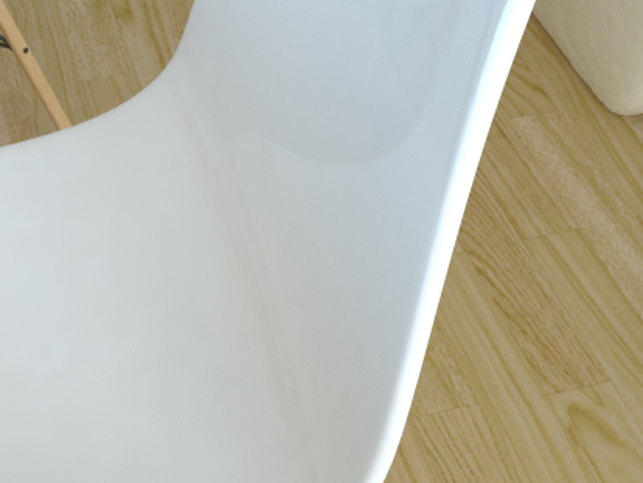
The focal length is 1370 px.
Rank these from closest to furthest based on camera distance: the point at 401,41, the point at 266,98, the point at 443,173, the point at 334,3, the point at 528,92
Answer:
the point at 443,173
the point at 401,41
the point at 334,3
the point at 266,98
the point at 528,92

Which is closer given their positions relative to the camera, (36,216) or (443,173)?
(443,173)

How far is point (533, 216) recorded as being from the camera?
1706mm

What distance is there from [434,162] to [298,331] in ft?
0.72

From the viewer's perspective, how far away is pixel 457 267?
163cm

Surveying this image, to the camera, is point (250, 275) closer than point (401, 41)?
No

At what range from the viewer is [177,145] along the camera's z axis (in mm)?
1017

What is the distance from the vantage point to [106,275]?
0.97 meters

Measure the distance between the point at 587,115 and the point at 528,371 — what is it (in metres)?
0.48

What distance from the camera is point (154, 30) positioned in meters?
1.96

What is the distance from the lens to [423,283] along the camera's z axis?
2.23ft

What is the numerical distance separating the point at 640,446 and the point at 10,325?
77cm

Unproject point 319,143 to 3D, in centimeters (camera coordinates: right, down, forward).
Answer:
(0, -6, 87)

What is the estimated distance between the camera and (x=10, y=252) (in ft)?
3.22

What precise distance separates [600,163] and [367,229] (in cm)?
105

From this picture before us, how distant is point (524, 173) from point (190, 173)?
841 millimetres

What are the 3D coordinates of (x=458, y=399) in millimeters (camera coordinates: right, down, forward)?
(148, 170, 1488)

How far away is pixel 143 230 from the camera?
3.25 ft

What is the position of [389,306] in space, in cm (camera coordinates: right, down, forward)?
(4, 3, 74)

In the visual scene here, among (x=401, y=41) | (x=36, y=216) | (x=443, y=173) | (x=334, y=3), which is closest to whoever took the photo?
(x=443, y=173)

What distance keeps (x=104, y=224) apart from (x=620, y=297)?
2.61 ft

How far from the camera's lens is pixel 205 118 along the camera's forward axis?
100 centimetres

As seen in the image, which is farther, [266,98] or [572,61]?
[572,61]
